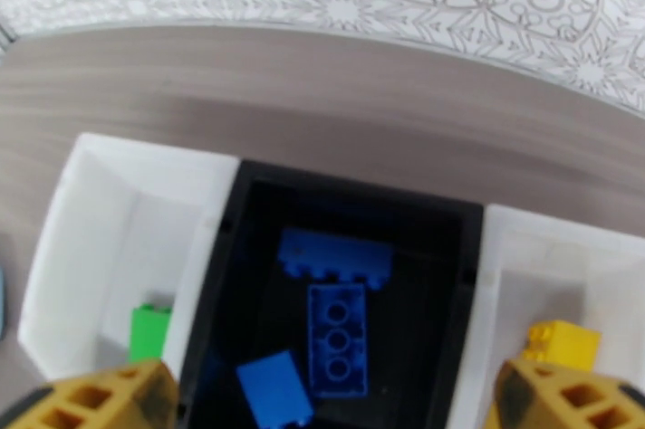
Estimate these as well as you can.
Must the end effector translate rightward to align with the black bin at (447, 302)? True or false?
True.
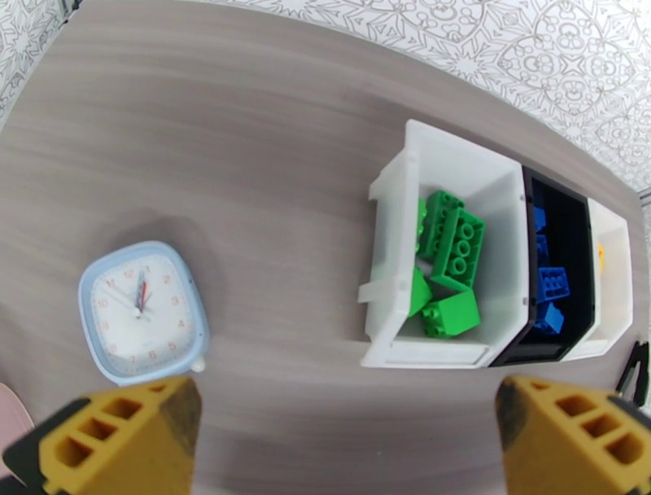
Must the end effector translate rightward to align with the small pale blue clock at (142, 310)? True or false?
False.
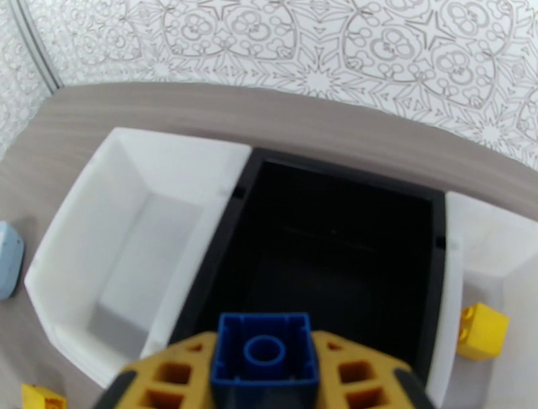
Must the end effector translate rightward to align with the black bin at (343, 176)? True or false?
True.
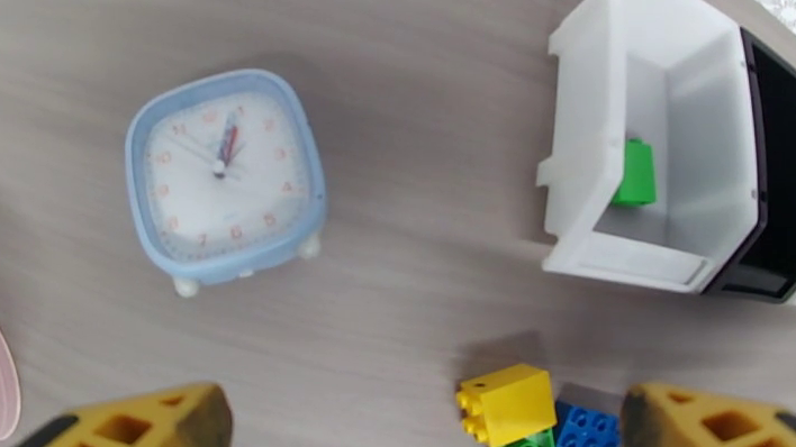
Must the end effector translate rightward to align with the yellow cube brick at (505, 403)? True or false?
True.
